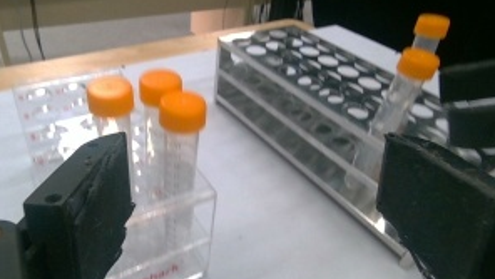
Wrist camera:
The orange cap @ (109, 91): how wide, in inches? 0.8 inches
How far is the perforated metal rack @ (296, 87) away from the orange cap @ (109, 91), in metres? 0.167 metres
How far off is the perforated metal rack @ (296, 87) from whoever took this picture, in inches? 11.2 inches
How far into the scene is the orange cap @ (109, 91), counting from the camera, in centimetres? 16.1 centimetres
